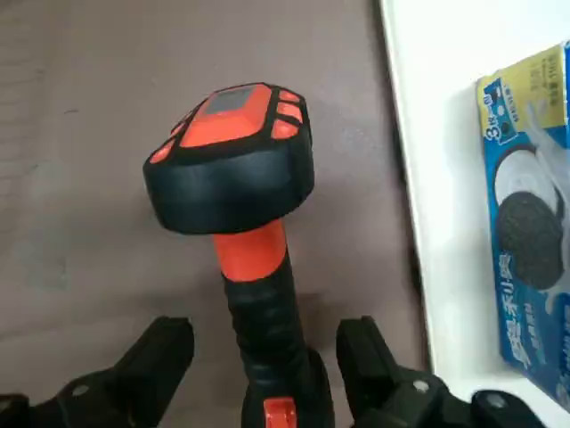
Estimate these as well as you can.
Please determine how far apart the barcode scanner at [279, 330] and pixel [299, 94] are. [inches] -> approx. 4.9 inches
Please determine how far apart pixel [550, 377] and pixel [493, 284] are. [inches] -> approx. 2.2 inches
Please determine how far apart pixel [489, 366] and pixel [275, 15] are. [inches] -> approx. 10.0 inches
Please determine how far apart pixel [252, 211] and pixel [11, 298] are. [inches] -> approx. 8.7 inches
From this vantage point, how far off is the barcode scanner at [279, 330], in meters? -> approx. 0.152 meters
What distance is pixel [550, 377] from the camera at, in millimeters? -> approx. 178 millimeters
